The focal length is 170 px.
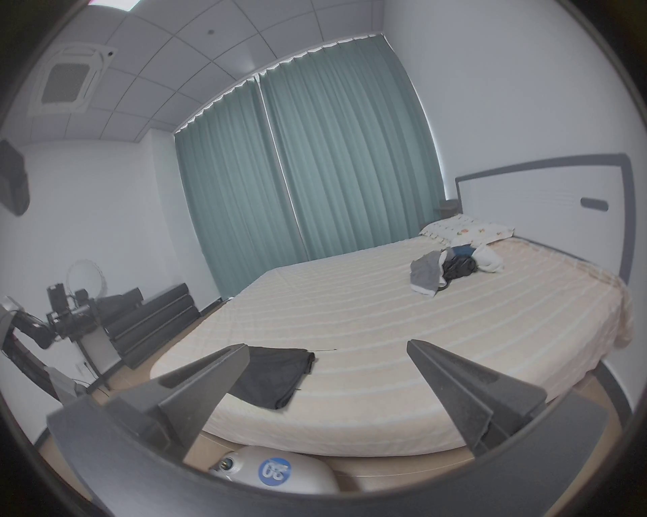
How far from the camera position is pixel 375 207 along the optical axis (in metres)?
1.80

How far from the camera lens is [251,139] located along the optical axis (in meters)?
1.78

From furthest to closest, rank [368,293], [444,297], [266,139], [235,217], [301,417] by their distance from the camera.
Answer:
[235,217], [266,139], [368,293], [444,297], [301,417]

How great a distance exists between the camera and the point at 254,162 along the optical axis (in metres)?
1.87

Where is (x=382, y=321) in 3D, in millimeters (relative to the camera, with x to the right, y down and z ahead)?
(210, 219, 574)

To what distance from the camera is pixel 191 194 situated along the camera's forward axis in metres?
2.13

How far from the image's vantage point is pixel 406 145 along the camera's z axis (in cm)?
153.9

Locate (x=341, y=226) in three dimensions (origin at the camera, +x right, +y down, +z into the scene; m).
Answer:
(0.206, -0.365, 1.930)

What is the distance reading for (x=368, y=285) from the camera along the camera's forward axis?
869mm

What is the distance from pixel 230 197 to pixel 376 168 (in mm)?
1808

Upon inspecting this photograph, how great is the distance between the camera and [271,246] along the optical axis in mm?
2152

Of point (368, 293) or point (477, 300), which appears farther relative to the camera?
point (368, 293)

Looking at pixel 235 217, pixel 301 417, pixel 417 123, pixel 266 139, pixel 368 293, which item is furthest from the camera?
pixel 235 217

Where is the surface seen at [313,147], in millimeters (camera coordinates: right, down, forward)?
(-108, -1214, 1716)

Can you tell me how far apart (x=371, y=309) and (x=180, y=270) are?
2495 mm

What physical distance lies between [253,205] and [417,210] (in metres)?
1.92

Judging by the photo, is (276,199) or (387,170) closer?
(387,170)

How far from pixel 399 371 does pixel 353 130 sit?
2046mm

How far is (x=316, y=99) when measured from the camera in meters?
1.52

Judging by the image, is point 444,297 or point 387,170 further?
point 387,170

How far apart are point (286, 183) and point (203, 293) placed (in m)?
1.95

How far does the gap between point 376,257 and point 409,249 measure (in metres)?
0.26

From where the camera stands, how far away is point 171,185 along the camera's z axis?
1.90 metres
